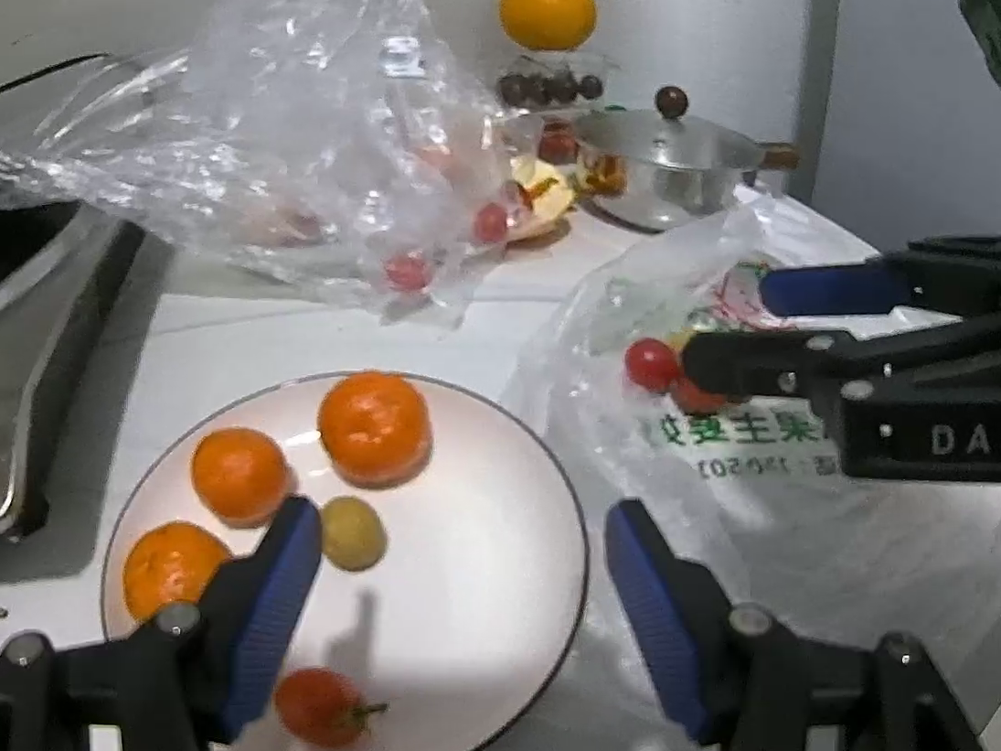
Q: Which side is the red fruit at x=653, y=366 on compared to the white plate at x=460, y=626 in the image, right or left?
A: right
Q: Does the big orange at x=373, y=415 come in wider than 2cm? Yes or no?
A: Yes
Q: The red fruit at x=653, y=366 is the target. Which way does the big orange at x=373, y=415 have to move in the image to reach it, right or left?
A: right
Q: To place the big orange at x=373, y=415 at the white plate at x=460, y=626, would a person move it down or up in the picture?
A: down
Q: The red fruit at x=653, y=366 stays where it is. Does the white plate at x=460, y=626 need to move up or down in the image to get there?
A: up
